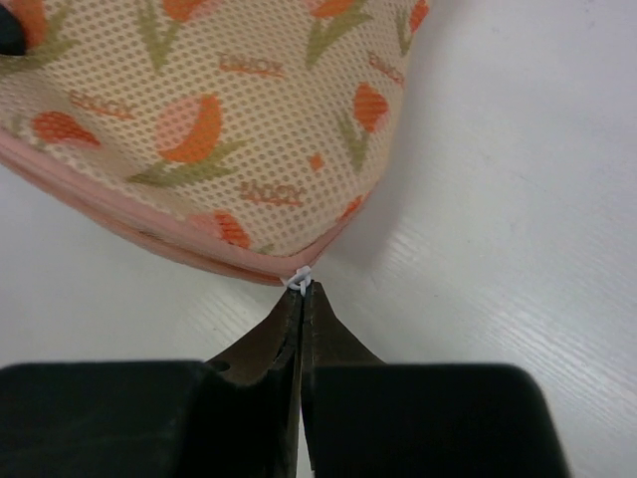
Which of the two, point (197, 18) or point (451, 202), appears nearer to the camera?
point (197, 18)

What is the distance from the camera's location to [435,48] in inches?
8.33

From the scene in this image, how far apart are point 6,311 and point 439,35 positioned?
0.31 meters

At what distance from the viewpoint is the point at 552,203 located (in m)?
0.19

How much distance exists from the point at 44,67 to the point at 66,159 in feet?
0.14

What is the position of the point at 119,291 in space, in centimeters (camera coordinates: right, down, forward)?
(-12.0, 3.0, 23.4)

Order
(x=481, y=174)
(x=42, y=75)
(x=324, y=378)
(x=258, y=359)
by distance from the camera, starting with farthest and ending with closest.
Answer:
(x=481, y=174)
(x=42, y=75)
(x=258, y=359)
(x=324, y=378)

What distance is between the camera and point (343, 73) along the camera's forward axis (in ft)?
0.50

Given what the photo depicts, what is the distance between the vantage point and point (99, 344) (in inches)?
9.13

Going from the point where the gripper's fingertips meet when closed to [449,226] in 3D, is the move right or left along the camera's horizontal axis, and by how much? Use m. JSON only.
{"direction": "right", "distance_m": 0.070}

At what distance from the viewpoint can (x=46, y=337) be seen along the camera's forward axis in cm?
24.1

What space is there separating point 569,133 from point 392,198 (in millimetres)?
91

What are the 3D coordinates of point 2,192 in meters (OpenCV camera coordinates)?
(-0.218, -0.034, 0.266)

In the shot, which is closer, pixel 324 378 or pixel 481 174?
pixel 324 378

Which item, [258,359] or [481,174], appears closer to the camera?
[258,359]

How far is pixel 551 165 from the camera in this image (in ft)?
0.62

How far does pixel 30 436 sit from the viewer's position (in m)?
0.03

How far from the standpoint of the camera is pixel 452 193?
0.20 metres

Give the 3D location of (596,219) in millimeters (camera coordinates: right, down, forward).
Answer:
(130, -11, 183)

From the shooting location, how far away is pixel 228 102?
139 millimetres

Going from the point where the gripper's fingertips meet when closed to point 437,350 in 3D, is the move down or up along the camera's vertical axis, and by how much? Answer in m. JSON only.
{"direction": "down", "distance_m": 0.033}

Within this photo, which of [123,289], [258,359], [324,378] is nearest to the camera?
[324,378]

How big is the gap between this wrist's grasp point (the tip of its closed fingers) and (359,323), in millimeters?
61

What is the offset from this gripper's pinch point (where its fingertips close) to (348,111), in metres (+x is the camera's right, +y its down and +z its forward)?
(0.016, -0.069, 0.001)

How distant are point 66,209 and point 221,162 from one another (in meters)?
0.17

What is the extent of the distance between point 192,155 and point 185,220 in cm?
2.4

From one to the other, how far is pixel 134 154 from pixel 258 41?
0.06 metres
